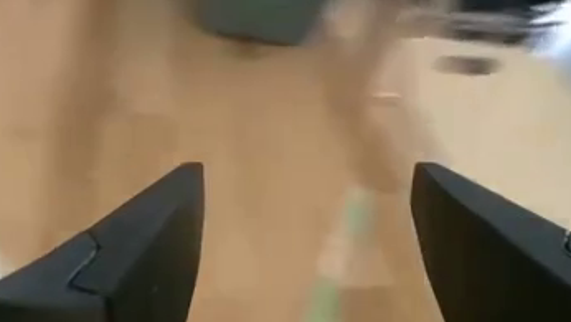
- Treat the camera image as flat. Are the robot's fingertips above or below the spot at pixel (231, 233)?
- Above.
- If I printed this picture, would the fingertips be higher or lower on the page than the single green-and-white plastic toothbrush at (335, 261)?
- Higher.
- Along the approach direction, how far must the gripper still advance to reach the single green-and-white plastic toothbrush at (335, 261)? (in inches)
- 7.2 inches.
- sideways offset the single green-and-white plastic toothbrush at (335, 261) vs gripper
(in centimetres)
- Right: 3.1 centimetres.
